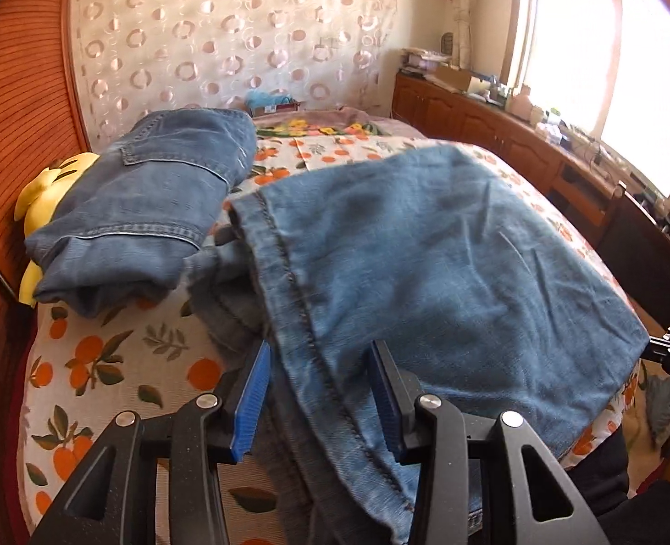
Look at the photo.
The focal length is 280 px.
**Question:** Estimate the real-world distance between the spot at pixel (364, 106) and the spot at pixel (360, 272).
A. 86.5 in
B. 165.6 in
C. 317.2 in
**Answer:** A

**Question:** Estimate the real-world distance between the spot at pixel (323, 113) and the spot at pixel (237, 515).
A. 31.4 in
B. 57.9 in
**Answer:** B

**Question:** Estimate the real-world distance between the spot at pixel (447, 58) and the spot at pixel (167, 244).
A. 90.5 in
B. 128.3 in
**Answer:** A

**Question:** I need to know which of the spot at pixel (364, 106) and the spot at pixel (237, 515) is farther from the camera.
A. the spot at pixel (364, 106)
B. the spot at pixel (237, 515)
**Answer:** A

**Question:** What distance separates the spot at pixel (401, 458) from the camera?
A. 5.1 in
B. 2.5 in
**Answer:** B

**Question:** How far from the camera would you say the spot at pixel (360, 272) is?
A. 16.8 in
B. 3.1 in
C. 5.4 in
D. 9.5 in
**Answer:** C

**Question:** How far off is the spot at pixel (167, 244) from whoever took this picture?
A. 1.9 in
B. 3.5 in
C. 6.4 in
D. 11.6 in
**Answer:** C

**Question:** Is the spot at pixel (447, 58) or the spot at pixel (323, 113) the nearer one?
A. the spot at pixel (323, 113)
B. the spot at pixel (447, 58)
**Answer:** A

